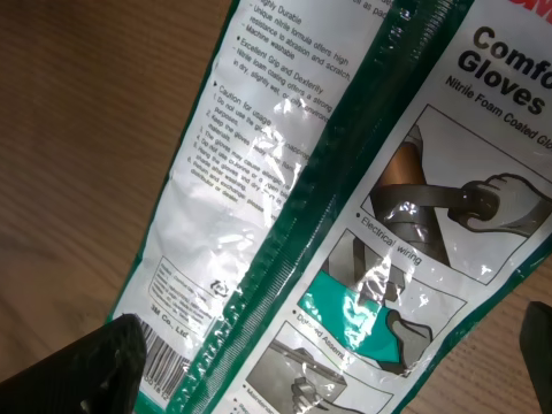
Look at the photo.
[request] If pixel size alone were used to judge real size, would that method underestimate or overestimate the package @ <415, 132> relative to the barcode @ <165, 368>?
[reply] overestimate
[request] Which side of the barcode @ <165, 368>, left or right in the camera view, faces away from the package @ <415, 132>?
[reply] left
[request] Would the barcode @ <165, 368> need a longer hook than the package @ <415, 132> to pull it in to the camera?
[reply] yes
